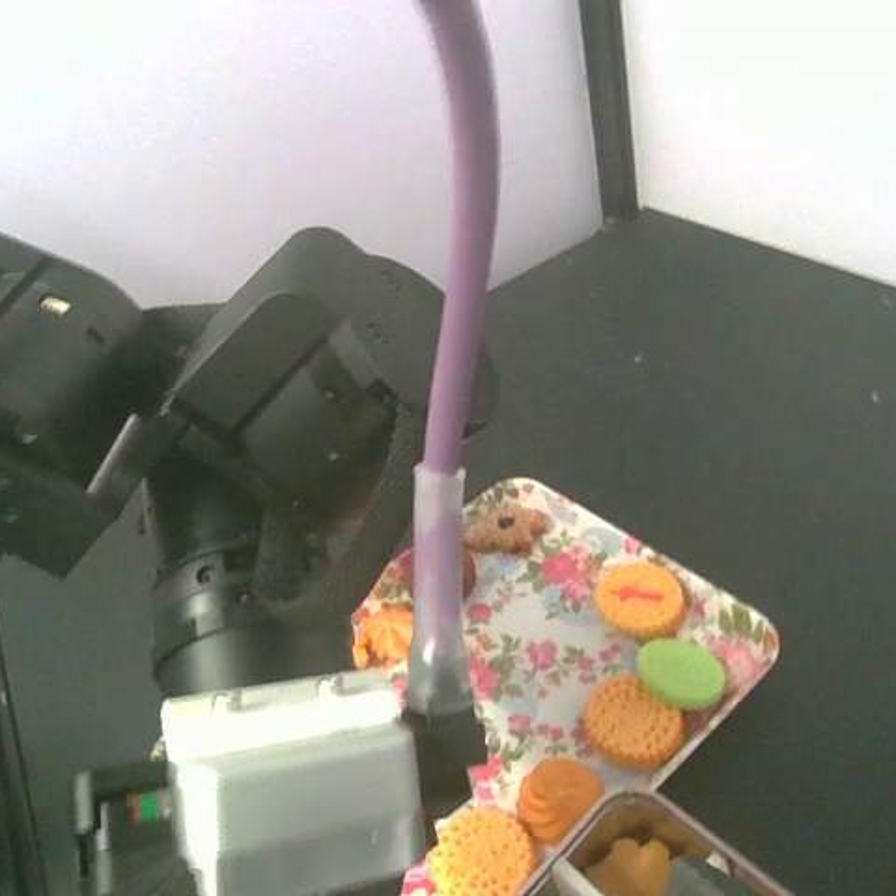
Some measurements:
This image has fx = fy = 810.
- the round golden cookie at 637,728 grip opening: 4.8 centimetres
- greater camera distance (the round golden cookie at 637,728, the flower-patterned tray): the flower-patterned tray
